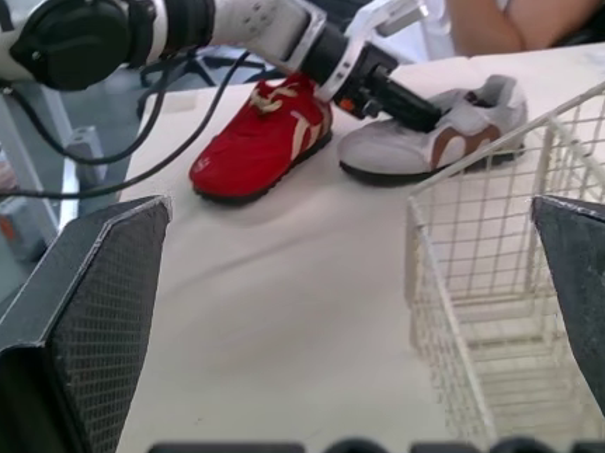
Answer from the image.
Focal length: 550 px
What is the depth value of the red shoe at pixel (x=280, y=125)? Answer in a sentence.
The red shoe at pixel (x=280, y=125) is at a depth of 46.8 centimetres.
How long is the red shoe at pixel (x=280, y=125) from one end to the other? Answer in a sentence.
Along its longest axis, the red shoe at pixel (x=280, y=125) measures 13.0 centimetres.
